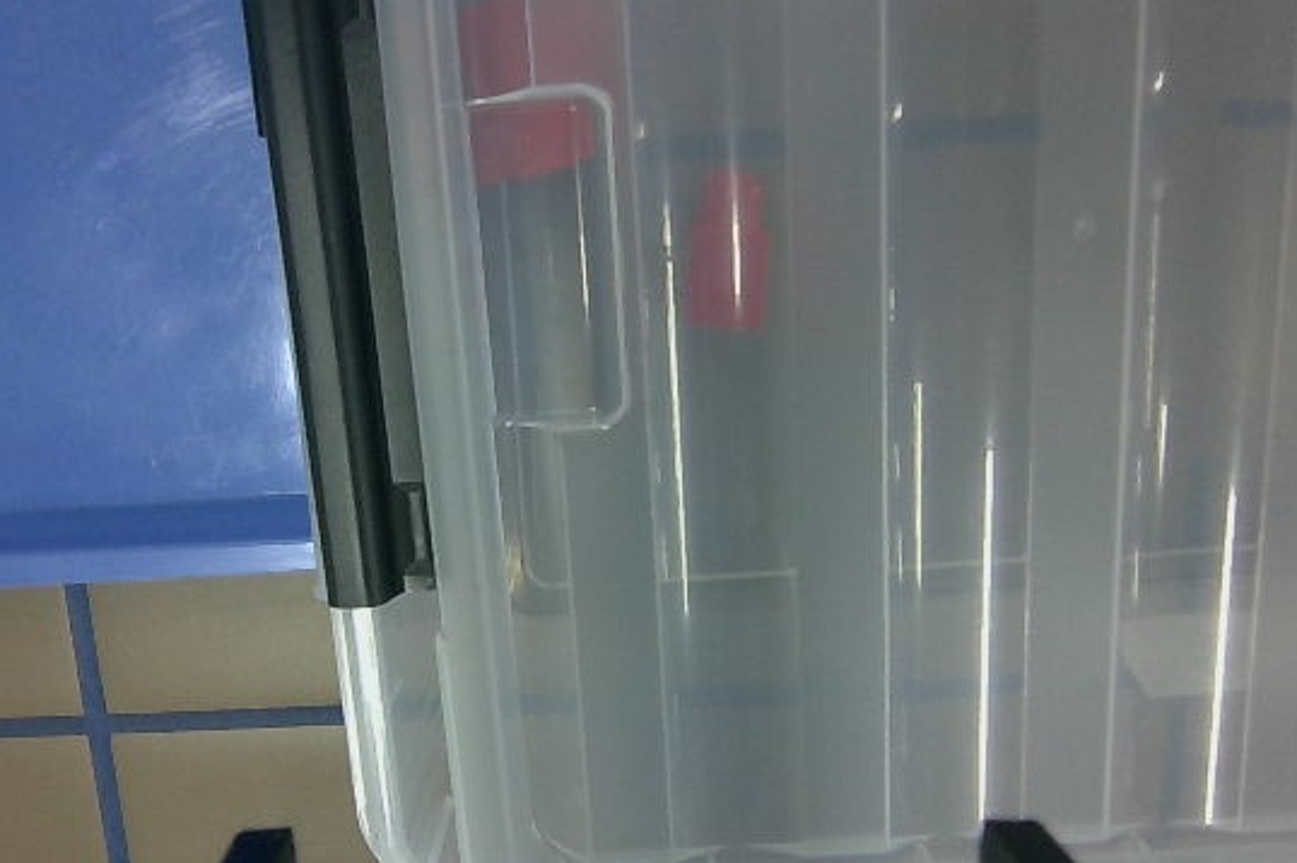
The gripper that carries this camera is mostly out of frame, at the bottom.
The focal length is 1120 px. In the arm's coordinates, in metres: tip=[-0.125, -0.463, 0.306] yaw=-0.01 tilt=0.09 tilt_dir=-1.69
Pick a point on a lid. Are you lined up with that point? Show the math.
Lid: pixel (25, 304)
Where the gripper would land: (585, 433)
Gap right in the picture ≈ -0.228 m
Gap up in the picture ≈ 0.059 m
Picture right, in the arm's axes = (cos(yaw), sin(yaw)) = (cos(-0.01), sin(-0.01)) = (1.000, -0.010)
Picture up, in the arm's axes = (-sin(yaw), cos(yaw)) = (0.010, 1.000)
Move = gap right * picture right + gap up * picture up = -0.228 * (1.000, -0.010) + 0.059 * (0.010, 1.000) = (-0.227, 0.061) m
Target = tip + move = (-0.125, -0.463) + (-0.227, 0.061) = (-0.352, -0.402) m
Distance to move = sqrt((-0.227)^2 + 0.061^2) = 0.235 m
Lined up (within 0.02 m)? 0.235 >= 0.02, so no
